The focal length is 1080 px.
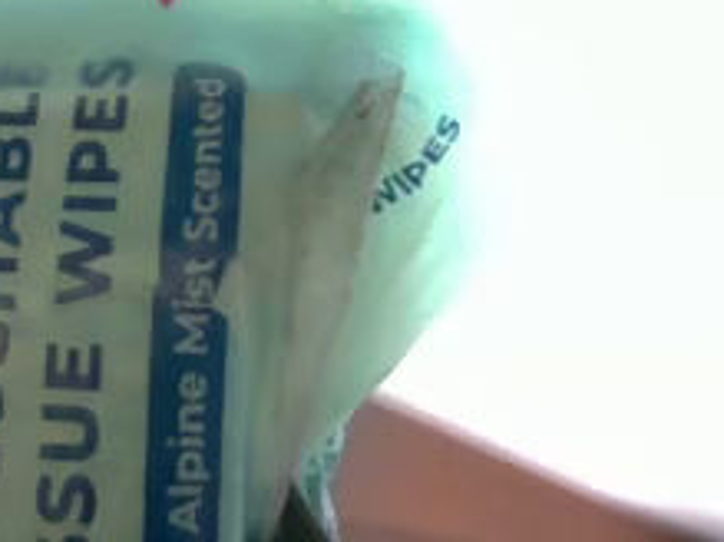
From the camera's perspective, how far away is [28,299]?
2.48 inches

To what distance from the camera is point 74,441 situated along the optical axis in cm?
6.2

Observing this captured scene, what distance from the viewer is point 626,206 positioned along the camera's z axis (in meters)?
0.490

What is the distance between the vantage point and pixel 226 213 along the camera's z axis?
0.067m

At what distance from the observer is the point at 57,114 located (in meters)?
0.066

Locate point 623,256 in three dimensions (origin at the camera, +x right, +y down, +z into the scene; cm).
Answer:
(10.9, -0.8, 51.1)

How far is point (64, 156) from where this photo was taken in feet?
0.213

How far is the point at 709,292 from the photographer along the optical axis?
52.1cm

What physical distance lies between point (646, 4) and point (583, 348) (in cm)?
19.5

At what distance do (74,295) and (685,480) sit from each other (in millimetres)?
599

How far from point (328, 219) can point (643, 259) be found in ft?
1.494

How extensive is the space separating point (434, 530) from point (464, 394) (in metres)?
0.074

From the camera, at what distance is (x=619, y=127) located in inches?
18.16

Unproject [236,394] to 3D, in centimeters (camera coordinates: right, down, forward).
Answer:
(-0.8, 0.8, 6.7)

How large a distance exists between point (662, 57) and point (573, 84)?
0.033 m

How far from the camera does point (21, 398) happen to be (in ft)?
0.204

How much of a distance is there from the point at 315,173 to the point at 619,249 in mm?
452

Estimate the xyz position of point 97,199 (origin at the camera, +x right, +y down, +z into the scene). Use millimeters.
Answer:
(-16, -4, 65)

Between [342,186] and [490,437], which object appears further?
[490,437]
